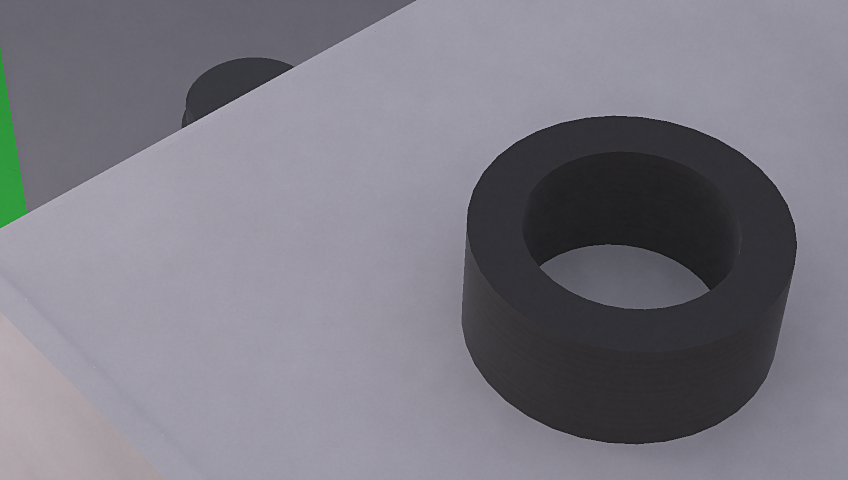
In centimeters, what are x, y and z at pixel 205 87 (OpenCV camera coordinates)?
(-13.5, -9.4, 128.5)

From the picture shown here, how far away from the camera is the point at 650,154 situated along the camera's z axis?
0.744 metres

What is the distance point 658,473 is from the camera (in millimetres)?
705

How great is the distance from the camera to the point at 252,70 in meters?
1.297

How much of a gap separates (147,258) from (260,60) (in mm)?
549

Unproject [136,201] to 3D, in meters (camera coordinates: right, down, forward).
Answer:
(-0.109, -0.015, 0.789)

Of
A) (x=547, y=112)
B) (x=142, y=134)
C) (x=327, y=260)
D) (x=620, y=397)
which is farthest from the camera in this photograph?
(x=142, y=134)

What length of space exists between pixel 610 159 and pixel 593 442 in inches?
4.10

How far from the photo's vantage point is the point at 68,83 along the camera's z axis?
1495 mm

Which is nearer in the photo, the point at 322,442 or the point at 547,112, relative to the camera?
the point at 322,442

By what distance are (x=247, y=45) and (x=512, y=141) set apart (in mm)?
737

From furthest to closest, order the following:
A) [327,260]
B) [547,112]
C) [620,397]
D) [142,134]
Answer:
[142,134]
[547,112]
[327,260]
[620,397]

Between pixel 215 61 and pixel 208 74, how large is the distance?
8.82 inches

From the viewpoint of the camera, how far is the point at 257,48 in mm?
1527

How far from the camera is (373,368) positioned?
0.734m

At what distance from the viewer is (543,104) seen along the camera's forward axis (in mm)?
833

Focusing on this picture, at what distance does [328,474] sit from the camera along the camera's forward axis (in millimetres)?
701

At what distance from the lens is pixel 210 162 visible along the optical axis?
0.805 metres

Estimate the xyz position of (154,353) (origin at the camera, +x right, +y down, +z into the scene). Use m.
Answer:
(-0.095, 0.040, 0.737)

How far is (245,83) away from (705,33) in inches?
18.91

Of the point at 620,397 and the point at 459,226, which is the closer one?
the point at 620,397

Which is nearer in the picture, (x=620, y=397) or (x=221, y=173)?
(x=620, y=397)

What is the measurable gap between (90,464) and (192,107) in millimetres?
545
